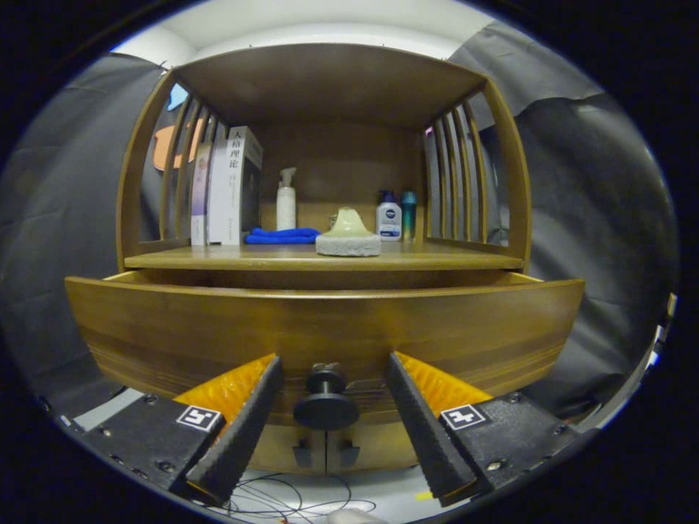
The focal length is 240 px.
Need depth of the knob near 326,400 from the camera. 4.1 inches
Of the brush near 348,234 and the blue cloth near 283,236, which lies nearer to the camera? the brush
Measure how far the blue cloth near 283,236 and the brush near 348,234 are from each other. 8.1 inches
